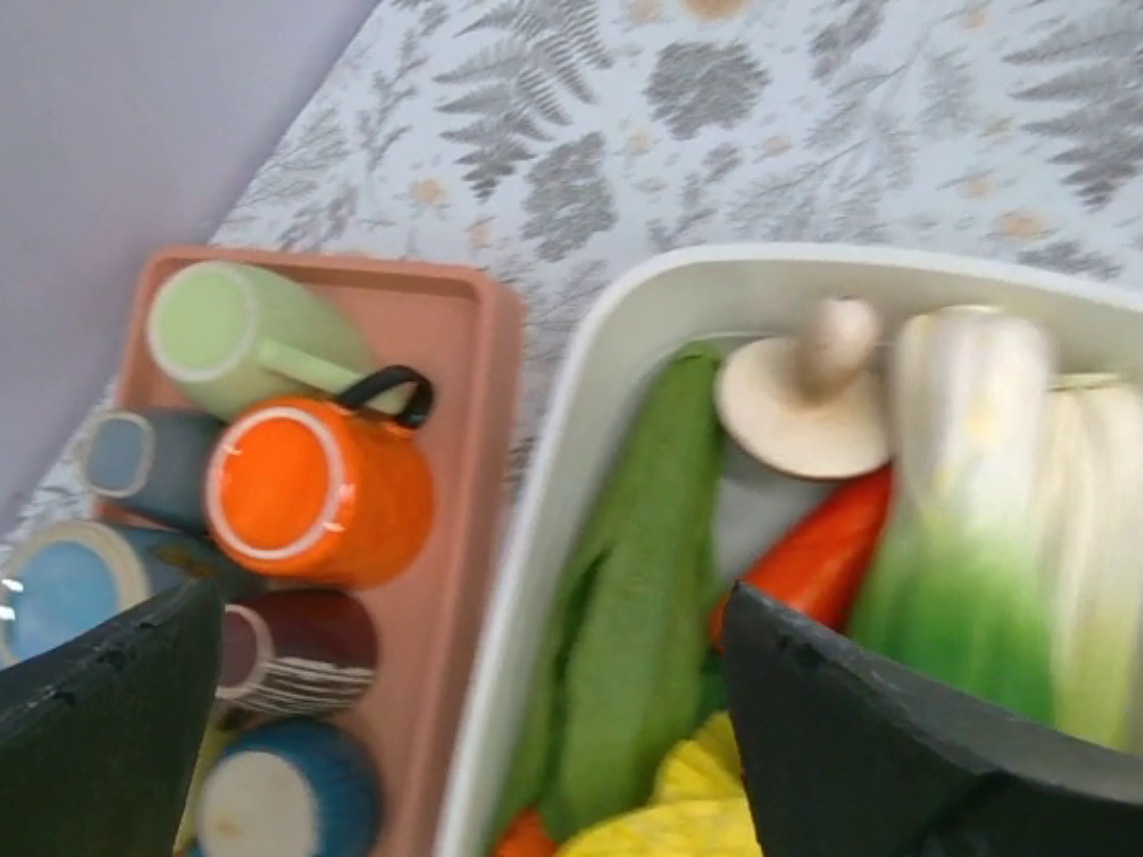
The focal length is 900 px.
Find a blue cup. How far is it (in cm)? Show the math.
Location: (144, 447)
Edge pixels: (138, 514), (156, 409)
Size in the image = √((156 - 138)² + (514 - 409)²) = 107 px
Real size ≈ 5.2 cm
Depth = focal length · real size / size in the image = 900 · 5.2 / 107 = 43.7 cm
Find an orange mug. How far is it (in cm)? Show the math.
Location: (315, 488)
Edge pixels: (207, 477), (430, 477)
Size in the image = 430 - 207 = 223 px
Real size ≈ 10.8 cm
Depth = focal length · real size / size in the image = 900 · 10.8 / 223 = 43.6 cm
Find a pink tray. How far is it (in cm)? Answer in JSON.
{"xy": [439, 317], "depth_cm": 48.5}
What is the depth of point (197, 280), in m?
0.411
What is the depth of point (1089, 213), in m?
0.408
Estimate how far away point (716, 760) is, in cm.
37.2
